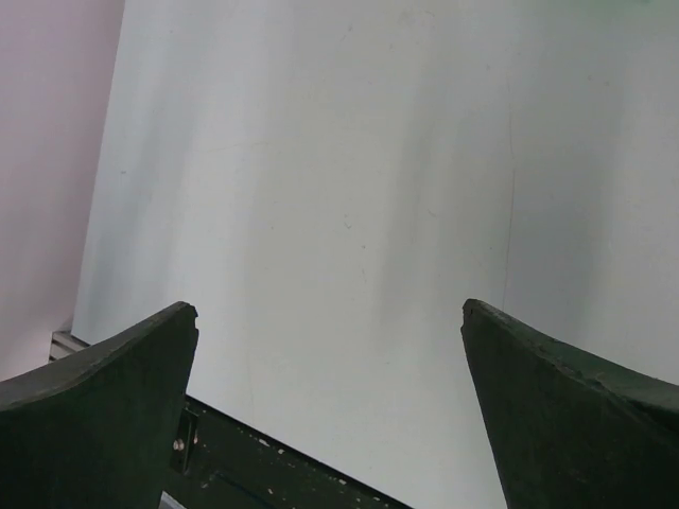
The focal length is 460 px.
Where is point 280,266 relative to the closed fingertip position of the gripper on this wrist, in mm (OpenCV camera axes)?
(-60, -5, 339)

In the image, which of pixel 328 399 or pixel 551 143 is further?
pixel 328 399

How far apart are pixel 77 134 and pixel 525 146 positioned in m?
0.741

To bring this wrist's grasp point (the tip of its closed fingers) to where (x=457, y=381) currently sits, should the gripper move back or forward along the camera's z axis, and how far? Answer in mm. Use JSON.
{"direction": "forward", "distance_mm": 215}

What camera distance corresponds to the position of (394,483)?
0.387 meters

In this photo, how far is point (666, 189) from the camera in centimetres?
29.8

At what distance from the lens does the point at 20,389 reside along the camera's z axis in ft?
0.245

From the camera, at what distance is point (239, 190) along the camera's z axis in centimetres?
53.9

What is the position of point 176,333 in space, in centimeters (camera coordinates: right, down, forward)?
(-4.6, 2.2, 12.8)

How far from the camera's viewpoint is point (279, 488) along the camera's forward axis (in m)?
0.453

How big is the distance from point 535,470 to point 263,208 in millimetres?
444

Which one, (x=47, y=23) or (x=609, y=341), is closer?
(x=609, y=341)

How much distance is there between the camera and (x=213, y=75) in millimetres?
591

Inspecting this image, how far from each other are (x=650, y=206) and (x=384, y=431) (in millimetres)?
267

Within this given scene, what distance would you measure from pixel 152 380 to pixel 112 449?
0.022 metres

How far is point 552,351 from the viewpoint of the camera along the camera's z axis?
9.9cm

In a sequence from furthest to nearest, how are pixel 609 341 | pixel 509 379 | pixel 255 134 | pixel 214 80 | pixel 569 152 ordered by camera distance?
1. pixel 214 80
2. pixel 255 134
3. pixel 569 152
4. pixel 609 341
5. pixel 509 379

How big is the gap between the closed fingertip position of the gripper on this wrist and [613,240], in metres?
0.252

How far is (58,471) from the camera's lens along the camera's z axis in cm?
7.3

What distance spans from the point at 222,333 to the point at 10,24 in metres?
0.590

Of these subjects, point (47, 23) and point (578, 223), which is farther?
point (47, 23)

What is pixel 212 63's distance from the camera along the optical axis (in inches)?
23.44

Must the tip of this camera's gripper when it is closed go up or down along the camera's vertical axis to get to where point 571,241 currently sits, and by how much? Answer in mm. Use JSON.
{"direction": "up", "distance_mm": 27}

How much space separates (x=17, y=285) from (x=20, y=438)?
818 millimetres

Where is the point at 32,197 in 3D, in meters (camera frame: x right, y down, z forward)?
(-0.501, -0.093, 0.728)

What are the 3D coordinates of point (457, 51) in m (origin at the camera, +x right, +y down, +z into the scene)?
(0.102, -0.175, 0.394)

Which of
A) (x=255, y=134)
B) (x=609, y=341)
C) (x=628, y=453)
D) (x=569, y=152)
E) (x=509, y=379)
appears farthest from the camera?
(x=255, y=134)
